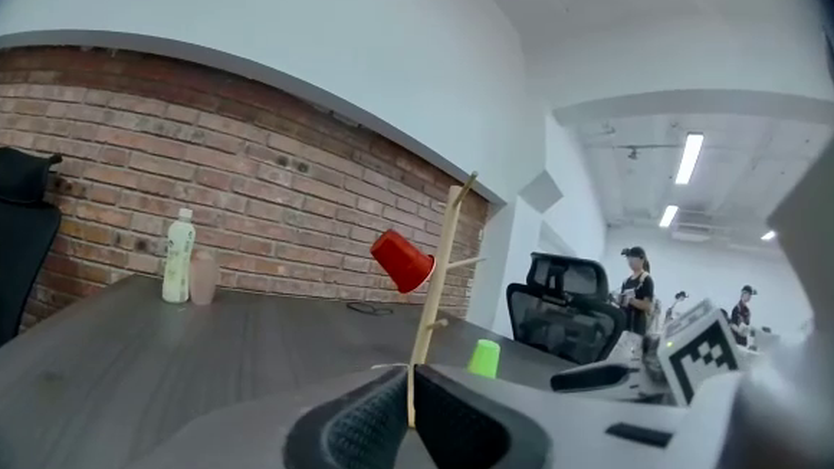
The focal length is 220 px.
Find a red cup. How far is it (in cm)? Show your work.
Position in the image: (399, 258)
Edge pixels: (373, 244), (425, 281)
Span in pixels = √((425 − 373)² + (281 − 244)²) = 64 px
True span ≈ 8.6 cm
Depth = focal length × true span / span in pixels = 220 × 8.6 / 64 = 29.6 cm
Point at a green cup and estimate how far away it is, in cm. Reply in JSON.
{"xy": [485, 358], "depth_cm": 39.6}
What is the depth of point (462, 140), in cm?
93.1
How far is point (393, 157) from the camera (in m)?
0.888
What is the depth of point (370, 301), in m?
0.896
